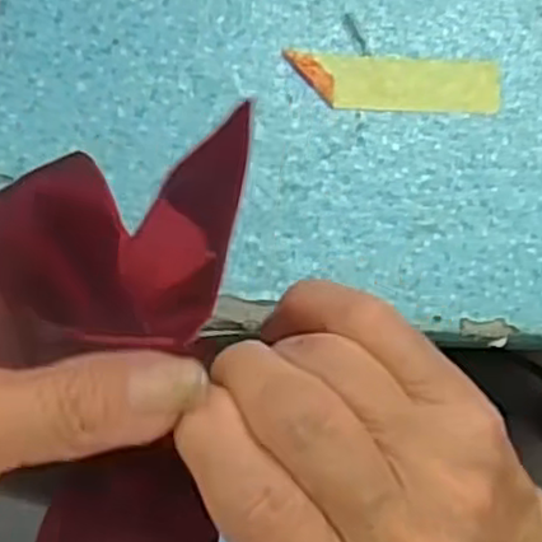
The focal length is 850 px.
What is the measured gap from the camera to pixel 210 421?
18.2 cm

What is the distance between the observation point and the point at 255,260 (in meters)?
0.27

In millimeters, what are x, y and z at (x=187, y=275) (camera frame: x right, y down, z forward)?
(-18, 1, 187)

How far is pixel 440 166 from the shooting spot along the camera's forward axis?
0.29 m

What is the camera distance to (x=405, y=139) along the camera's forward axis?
0.29 meters

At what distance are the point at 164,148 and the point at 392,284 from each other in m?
0.09

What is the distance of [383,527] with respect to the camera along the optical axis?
0.18 meters

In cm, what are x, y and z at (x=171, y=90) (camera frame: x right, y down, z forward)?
(-3.2, -5.7, 27.5)

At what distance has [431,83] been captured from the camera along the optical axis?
0.29 meters

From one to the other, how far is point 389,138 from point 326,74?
29 millimetres

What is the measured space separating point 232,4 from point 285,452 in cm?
16.4

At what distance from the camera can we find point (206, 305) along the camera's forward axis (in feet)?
0.64

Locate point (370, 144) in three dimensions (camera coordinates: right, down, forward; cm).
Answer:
(3.3, -4.1, 28.4)

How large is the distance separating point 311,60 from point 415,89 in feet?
0.12

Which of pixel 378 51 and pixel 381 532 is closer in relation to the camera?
pixel 381 532

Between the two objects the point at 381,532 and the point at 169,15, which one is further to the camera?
the point at 169,15

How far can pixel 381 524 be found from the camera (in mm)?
176

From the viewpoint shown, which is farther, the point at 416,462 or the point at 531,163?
the point at 531,163

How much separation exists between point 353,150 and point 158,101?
0.07m

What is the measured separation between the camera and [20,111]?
26.7 cm

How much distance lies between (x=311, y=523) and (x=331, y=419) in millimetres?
23
